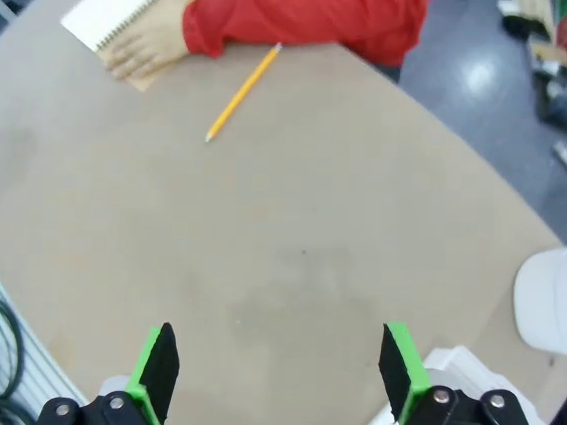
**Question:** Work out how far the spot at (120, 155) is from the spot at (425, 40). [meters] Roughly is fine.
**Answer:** ~1.55 m

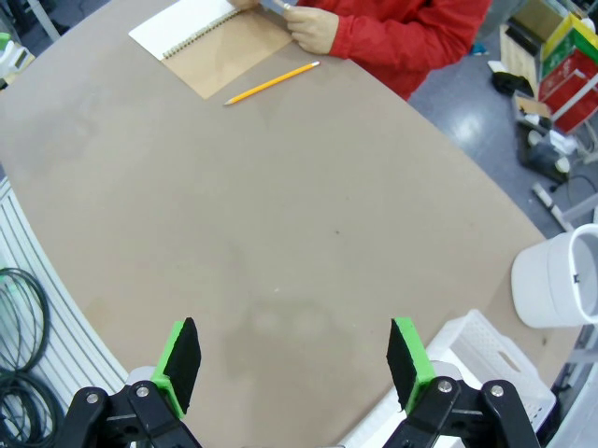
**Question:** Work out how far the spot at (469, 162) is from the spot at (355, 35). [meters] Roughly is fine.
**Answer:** ~0.29 m

